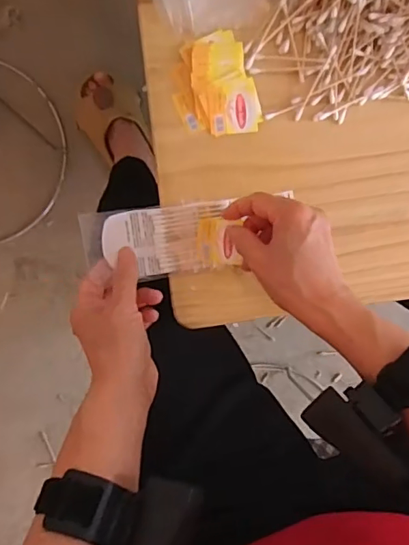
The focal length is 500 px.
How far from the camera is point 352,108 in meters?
0.45

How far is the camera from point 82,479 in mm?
319

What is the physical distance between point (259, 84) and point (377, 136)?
0.12 metres

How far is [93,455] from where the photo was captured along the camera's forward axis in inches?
13.01

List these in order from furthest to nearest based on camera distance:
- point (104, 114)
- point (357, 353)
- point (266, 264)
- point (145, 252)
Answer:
point (104, 114)
point (145, 252)
point (266, 264)
point (357, 353)

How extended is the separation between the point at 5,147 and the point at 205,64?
1.838ft

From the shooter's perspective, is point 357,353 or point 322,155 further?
point 322,155

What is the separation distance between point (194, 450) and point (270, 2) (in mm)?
403

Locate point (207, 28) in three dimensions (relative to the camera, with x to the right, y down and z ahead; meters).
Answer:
(0.004, -0.215, 0.443)

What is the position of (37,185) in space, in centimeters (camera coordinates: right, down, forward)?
(-29.2, -15.5, 91.0)

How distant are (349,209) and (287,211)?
11.3 centimetres

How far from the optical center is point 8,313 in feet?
3.05

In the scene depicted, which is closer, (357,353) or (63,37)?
(357,353)

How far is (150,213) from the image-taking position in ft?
1.45

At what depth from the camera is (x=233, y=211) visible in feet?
1.37

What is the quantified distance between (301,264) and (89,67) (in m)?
0.74

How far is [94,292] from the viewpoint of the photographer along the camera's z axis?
1.416 feet

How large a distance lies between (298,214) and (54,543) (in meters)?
0.26

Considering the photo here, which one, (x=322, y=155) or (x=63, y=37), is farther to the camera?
(x=63, y=37)

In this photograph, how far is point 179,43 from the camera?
44.2cm

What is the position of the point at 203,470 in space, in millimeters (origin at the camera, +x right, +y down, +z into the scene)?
(0, 174, 442)

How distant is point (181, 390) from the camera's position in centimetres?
47.8

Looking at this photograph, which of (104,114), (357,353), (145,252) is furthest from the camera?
(104,114)
